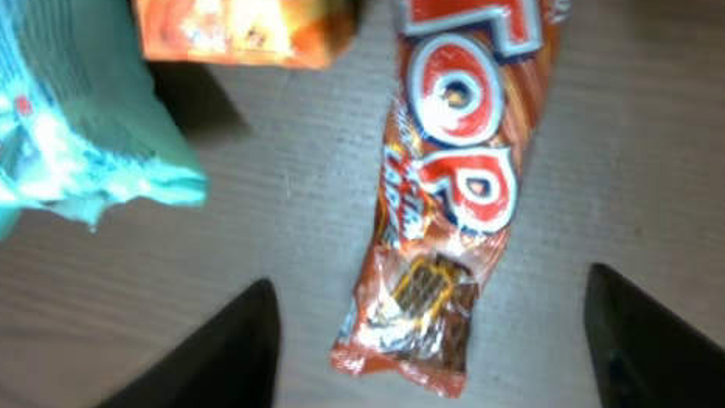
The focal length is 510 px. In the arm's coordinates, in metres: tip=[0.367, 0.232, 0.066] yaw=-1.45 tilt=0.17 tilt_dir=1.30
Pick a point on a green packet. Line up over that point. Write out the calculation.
Green packet: at (70, 146)
Going straight down, the gripper lands at: (448, 192)
Error right in the picture ≈ -0.103 m
Error up in the picture ≈ 0.013 m
Picture right, in the arm's axes = (cos(yaw), sin(yaw)) = (cos(-1.45), sin(-1.45)) = (0.121, -0.993)
Picture up, in the arm's axes = (-sin(yaw), cos(yaw)) = (0.993, 0.121)
Move = error right * picture right + error up * picture up = -0.103 * (0.121, -0.993) + 0.013 * (0.993, 0.121) = (0.000, 0.104) m
New position = tip + move = (0.367, 0.232) + (0.000, 0.104) = (0.367, 0.336) m
Length of the move = sqrt(0.000^2 + 0.104^2) = 0.104 m
Already lined up (within 0.02 m)? 0.104 >= 0.02, so no
